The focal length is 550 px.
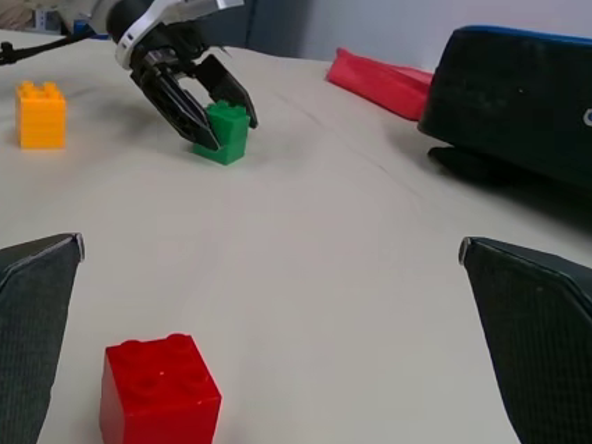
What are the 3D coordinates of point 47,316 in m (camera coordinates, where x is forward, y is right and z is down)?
(0.081, -0.038, 0.015)

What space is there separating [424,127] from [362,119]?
0.109 metres

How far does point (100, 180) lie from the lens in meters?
0.350

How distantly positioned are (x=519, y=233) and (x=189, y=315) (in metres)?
0.278

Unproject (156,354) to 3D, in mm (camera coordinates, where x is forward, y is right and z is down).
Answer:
(172, -45, 42)

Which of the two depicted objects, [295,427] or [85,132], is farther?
[85,132]

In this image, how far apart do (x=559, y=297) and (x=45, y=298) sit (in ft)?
0.238

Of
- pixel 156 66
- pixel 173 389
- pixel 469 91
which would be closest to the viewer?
pixel 173 389

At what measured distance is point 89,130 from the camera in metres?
0.416

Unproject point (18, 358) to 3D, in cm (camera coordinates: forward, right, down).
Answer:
(7.0, -3.7, 1.8)

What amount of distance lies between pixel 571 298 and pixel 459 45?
47.4cm

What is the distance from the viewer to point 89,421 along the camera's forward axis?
186 millimetres

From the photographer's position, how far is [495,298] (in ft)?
0.307

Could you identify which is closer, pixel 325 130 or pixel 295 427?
pixel 295 427

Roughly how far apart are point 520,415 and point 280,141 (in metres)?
0.420

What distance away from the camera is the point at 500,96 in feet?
1.563

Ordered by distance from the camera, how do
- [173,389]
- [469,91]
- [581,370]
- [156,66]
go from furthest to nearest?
[469,91], [156,66], [173,389], [581,370]

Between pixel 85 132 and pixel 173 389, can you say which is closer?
pixel 173 389

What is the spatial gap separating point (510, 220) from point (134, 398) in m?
0.362

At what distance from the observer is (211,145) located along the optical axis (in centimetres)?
40.8

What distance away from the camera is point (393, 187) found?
0.453 metres

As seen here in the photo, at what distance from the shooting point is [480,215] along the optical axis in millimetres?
439

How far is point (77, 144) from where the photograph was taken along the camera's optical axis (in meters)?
0.389
